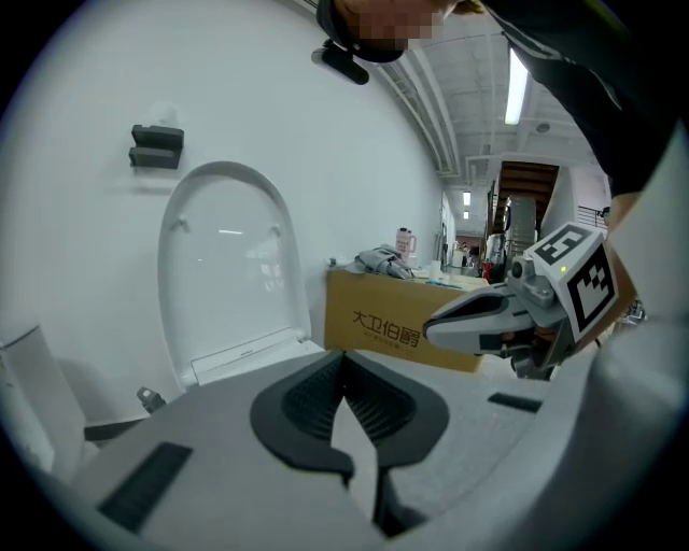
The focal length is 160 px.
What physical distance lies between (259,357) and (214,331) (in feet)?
0.42

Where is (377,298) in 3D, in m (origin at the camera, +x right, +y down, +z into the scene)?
(0.158, 0.113, 0.711)

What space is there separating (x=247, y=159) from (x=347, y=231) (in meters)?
0.63

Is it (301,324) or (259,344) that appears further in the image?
(301,324)

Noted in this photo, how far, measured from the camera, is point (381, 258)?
686mm

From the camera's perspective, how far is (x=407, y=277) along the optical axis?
635 millimetres

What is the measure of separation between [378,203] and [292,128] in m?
0.75

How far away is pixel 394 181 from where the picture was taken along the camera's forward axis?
1205 mm

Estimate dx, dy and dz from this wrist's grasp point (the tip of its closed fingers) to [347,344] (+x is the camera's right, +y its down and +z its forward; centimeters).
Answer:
(2.2, 34.6, 75.3)

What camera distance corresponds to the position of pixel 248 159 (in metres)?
0.49

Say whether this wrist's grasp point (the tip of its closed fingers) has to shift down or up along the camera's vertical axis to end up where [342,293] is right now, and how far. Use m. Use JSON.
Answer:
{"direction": "down", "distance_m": 0.052}

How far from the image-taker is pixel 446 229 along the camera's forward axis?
2726mm

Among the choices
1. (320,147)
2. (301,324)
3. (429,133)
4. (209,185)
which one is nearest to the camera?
(209,185)

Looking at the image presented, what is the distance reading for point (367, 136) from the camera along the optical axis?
2.897 feet

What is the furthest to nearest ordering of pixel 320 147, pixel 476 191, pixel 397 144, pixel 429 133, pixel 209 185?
pixel 476 191 → pixel 429 133 → pixel 397 144 → pixel 320 147 → pixel 209 185

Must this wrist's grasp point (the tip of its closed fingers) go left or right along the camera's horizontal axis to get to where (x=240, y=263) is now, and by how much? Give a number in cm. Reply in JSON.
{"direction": "left", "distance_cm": 26.9}

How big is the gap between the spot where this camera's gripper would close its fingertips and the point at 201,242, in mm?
400

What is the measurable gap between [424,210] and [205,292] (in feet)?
6.97

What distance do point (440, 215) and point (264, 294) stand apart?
2.84m

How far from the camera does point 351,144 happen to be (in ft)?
2.67

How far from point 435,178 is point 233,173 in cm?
257.0

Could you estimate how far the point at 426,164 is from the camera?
65.25 inches

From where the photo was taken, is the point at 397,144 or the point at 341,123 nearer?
the point at 341,123

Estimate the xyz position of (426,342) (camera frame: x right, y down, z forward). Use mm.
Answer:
(332, 271, 564)

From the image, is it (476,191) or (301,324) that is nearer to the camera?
(301,324)

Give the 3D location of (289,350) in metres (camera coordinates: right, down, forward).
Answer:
(-0.144, 0.210, 0.408)

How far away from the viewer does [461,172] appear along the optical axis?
2.61 metres
